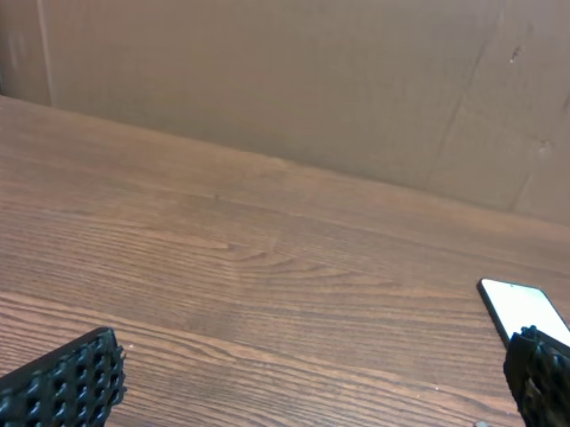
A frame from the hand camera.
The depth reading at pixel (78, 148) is 53 cm.
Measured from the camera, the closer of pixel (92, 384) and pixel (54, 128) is pixel (92, 384).
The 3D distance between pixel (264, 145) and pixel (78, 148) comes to 26 cm.
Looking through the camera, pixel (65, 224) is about 39 cm away.
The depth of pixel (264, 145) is 61 cm.
